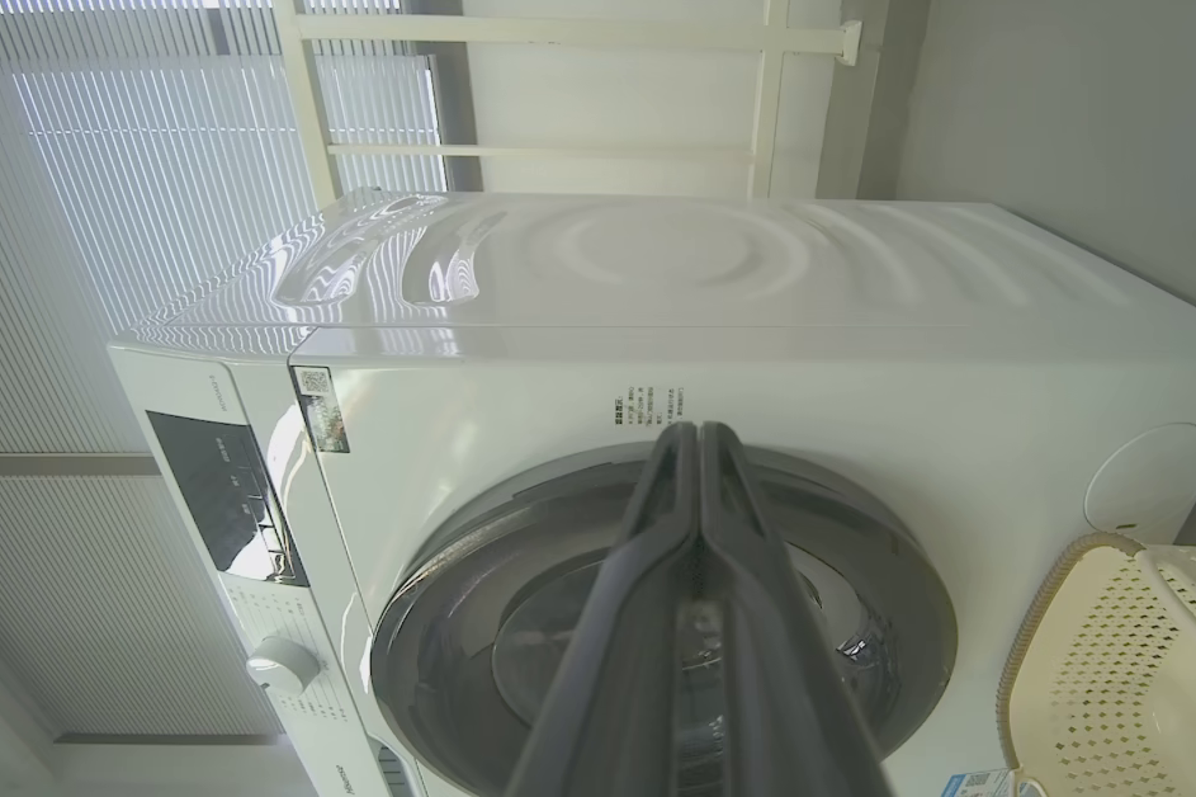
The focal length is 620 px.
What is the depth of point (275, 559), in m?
0.464
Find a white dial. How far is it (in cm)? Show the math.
Pixel: (284, 668)
Endpoints: (257, 647), (306, 686)
Apparent size = √((306 − 257)² + (686 − 647)²) = 63 px
Real size ≈ 5.2 cm
Distance from the camera = focal length × real size ÷ apparent size = 620 × 5.2 ÷ 63 = 51.2 cm
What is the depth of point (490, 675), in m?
0.532
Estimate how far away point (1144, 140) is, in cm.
57.5
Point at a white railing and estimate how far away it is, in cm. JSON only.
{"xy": [775, 39], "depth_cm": 112.1}
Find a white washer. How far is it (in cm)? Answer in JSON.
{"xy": [448, 342], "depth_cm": 41.5}
